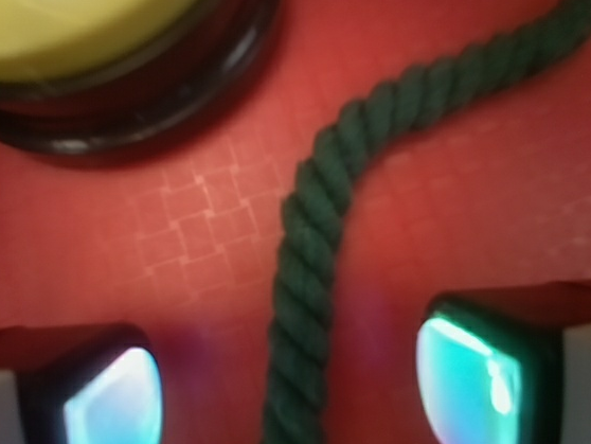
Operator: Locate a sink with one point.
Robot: Not in frame
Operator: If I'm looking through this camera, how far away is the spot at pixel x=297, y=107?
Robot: About 8.6 centimetres
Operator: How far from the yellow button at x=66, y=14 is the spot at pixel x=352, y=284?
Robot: About 7.7 centimetres
